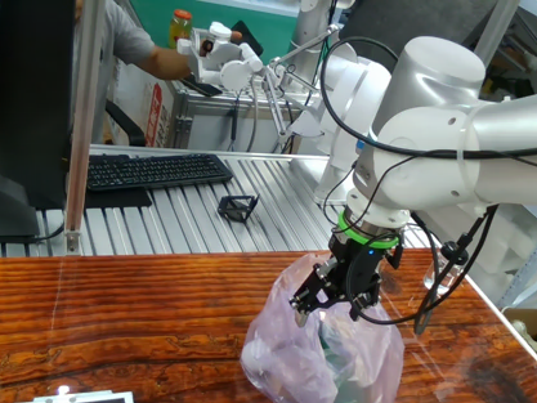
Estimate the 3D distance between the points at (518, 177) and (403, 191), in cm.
11.4
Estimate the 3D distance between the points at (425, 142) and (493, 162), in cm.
6.9
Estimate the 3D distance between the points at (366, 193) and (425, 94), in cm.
15.6
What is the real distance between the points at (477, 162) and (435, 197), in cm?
5.7
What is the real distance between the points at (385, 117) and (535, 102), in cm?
24.8
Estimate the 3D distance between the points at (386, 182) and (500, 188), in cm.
11.5
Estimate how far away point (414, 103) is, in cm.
65.6
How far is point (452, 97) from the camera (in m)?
0.60
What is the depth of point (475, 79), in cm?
62.3
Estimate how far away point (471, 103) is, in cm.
58.7
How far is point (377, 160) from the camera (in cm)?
57.8
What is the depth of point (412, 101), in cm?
65.8
